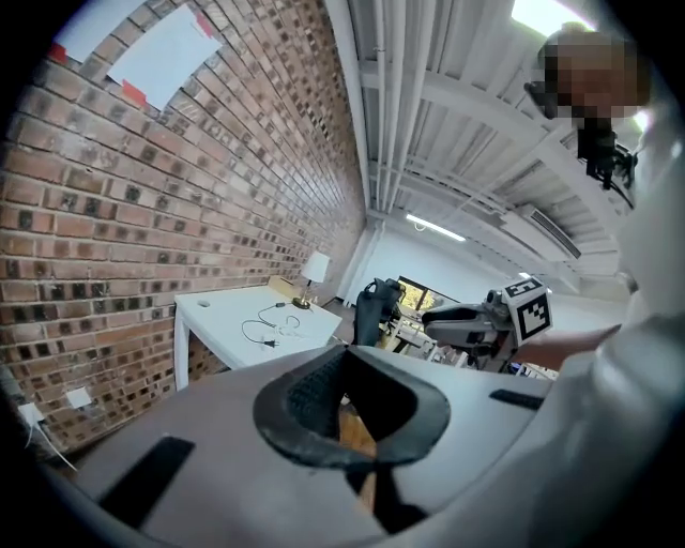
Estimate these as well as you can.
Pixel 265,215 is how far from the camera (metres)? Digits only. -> 0.844
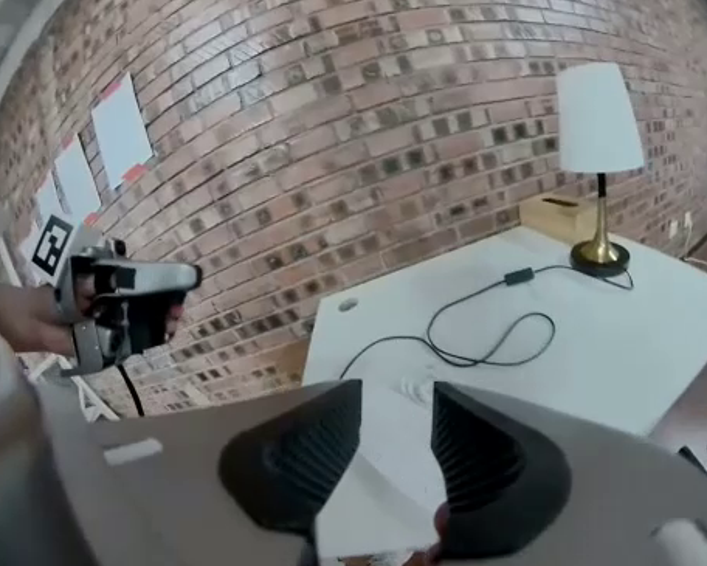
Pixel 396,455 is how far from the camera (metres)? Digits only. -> 0.248
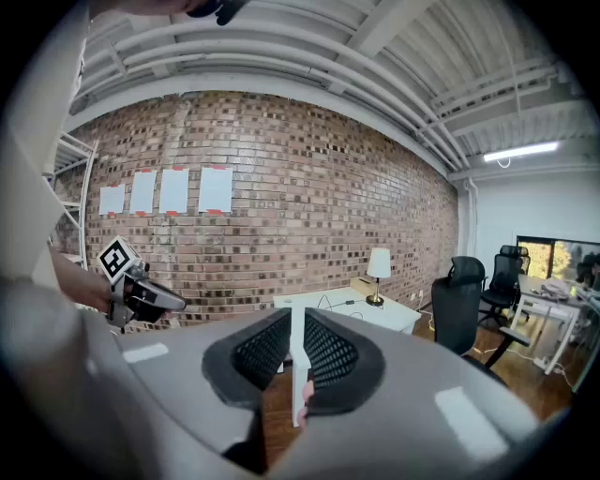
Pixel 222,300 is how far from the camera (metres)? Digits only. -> 0.855
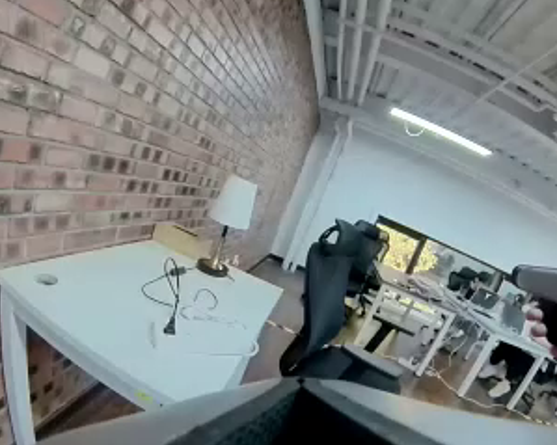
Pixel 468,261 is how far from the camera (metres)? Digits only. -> 3.809
